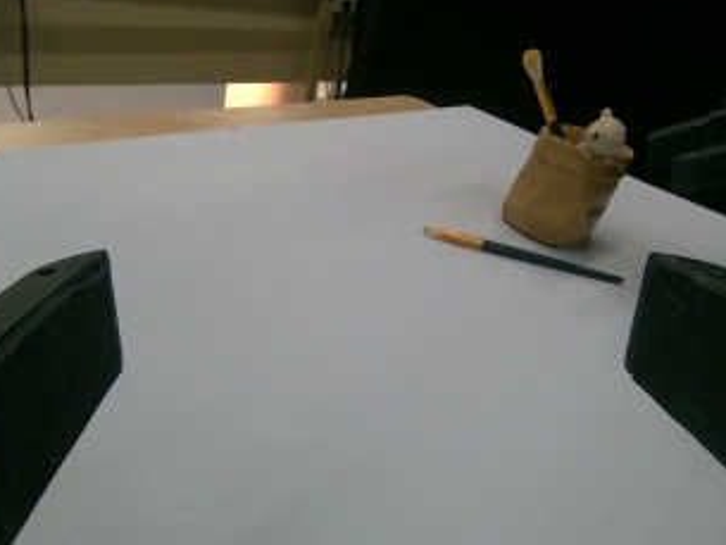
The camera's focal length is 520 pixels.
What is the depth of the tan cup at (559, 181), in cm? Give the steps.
Real size ≈ 6.8 cm
Endpoints: (526, 164), (606, 206)
Apparent size = √((606 - 526)² + (206 - 164)²) = 90 px
Distance = focal length × real size / apparent size = 520 × 6.8 / 90 = 39.3 cm
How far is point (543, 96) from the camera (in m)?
0.381
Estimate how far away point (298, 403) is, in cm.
22.5
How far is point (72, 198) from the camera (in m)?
0.325
